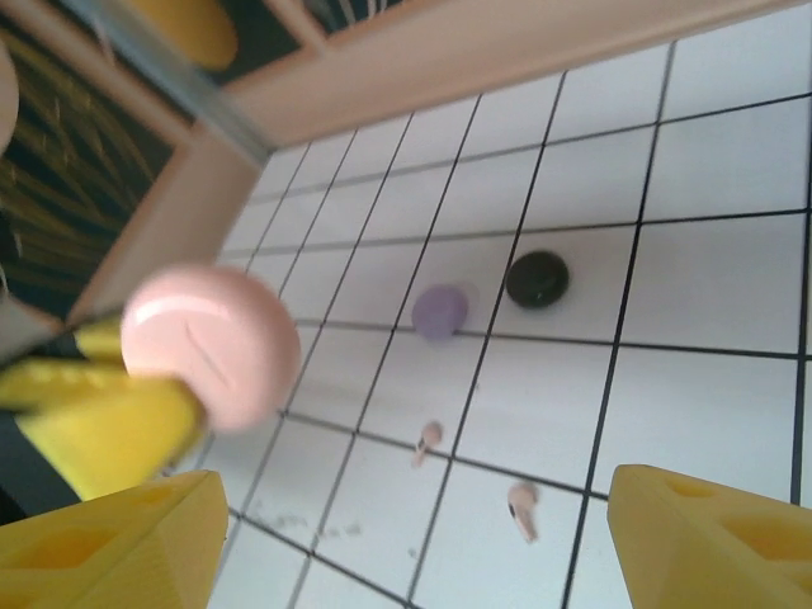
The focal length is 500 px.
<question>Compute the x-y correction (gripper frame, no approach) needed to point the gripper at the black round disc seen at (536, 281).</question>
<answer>0.095m to the right, 0.077m down.</answer>
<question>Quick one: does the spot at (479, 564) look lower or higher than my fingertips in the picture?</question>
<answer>Lower.</answer>
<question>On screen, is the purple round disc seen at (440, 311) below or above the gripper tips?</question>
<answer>Above.</answer>
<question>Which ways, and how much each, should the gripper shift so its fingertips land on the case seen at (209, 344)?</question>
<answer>0.052m to the left, 0.008m up, 0.041m forward.</answer>
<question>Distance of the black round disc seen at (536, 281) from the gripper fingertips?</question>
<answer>0.306m.</answer>
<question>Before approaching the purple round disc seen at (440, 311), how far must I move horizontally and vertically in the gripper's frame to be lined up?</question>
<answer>0.026m to the right, 0.116m down.</answer>
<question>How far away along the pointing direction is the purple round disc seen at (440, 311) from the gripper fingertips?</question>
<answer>0.308m.</answer>
